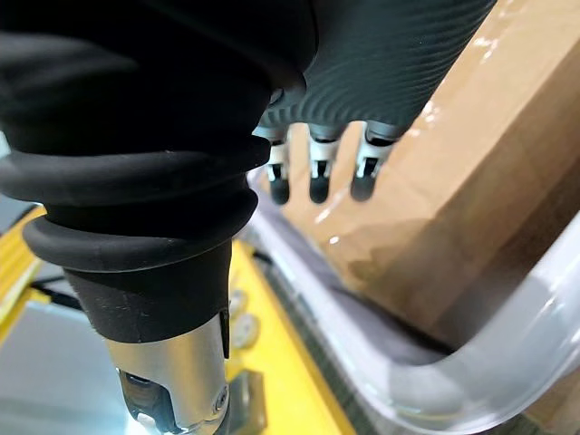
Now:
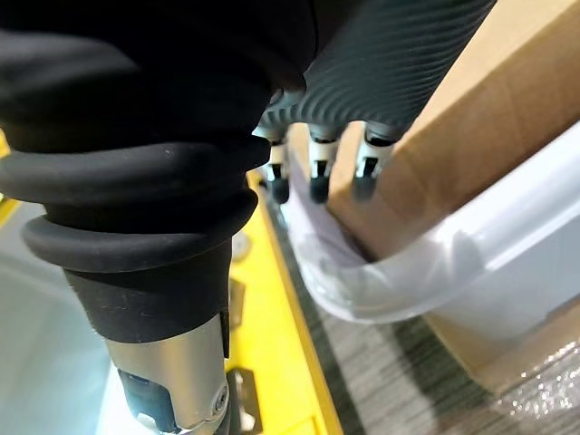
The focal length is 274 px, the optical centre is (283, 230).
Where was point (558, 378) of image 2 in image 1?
out of view
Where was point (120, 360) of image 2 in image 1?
on the gripper
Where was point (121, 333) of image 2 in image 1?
on the gripper
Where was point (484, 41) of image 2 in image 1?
[485, 107]
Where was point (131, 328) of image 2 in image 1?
on the gripper
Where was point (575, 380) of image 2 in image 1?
out of view
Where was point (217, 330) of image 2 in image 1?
on the gripper
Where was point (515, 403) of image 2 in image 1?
out of view
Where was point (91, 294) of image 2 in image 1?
on the gripper
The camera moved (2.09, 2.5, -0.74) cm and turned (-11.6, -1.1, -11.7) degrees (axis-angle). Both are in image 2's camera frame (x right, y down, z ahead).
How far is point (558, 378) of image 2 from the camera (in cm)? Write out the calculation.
Match in image 1: out of view, so can't triangulate
Depth by eye ≈ 39.4 cm
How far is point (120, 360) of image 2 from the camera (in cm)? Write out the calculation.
Match in image 1: it moves with the camera, so can't triangulate
Depth by eye ≈ 6.8 cm
